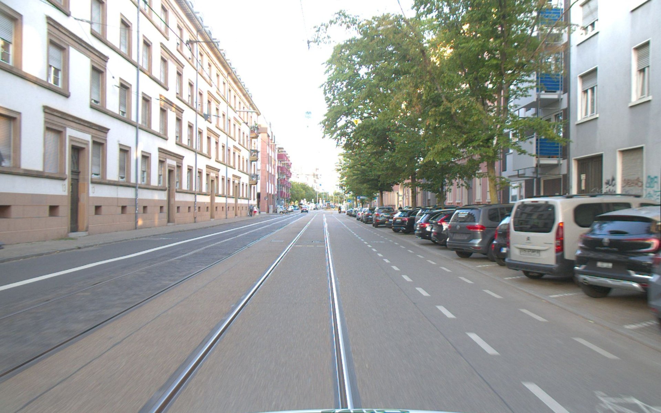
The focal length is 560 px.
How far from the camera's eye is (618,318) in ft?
26.0

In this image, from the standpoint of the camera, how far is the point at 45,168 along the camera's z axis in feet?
67.9

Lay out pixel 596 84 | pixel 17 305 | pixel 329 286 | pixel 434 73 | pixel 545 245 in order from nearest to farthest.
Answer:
pixel 17 305 → pixel 329 286 → pixel 545 245 → pixel 434 73 → pixel 596 84

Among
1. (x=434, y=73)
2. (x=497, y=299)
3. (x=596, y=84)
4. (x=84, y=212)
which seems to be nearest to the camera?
(x=497, y=299)

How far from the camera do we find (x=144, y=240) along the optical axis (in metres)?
23.4

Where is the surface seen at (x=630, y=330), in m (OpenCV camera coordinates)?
(3.89, 1.60, 7.33)

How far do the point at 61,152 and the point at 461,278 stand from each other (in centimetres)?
1736

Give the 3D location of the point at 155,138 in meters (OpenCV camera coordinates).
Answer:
(-11.10, -3.78, 34.17)

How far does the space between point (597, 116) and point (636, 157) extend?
10.1 ft

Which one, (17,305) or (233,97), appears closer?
(17,305)

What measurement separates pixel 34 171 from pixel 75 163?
4.31 meters

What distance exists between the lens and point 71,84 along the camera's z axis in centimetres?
2270

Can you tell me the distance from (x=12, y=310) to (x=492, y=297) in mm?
7508

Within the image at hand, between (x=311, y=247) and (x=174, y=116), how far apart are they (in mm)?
22334

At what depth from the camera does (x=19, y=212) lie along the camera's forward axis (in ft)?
62.2

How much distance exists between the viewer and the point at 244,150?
7227 centimetres

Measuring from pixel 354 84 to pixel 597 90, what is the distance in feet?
54.9

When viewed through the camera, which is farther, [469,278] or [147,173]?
[147,173]

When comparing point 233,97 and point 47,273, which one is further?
point 233,97

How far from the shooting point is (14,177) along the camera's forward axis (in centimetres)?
1863

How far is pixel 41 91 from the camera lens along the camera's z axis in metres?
20.4

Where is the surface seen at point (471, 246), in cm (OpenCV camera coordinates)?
(401, 123, 1648)

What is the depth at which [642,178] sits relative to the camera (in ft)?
62.9
